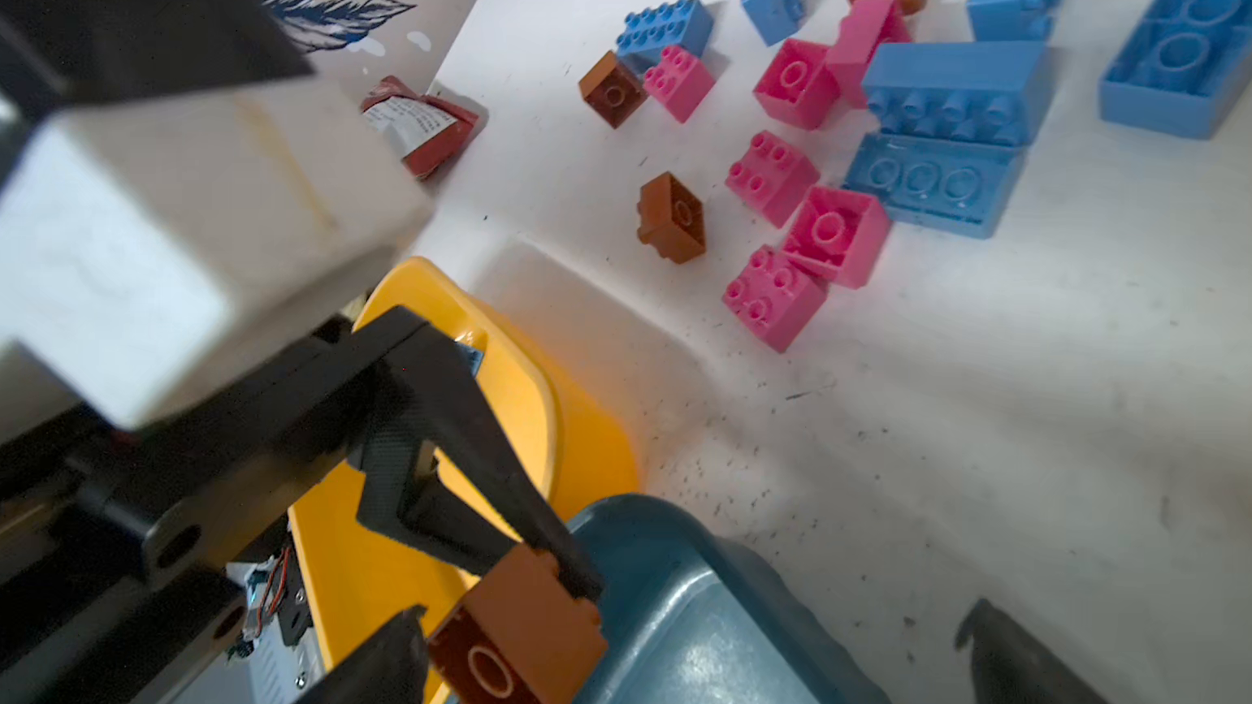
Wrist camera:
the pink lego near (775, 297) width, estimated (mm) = 36
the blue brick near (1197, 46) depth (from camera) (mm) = 171
